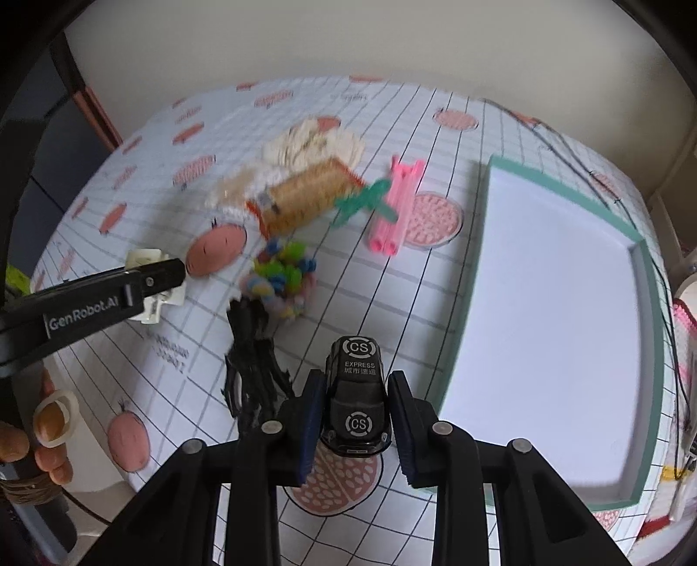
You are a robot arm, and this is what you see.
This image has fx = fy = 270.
[INFO] viewer distance to point 344,382: 0.109 metres
[INFO] point 306,297 z distance from camera: 0.195 metres
[INFO] camera proximity point 462,167 vs point 213,392: Point 213,392
[INFO] point 213,392 ↔ point 516,224 distance: 0.303 metres
[INFO] viewer distance to point 503,389: 0.162 metres
[INFO] sensor-to-point 450,439 distance: 0.067 metres
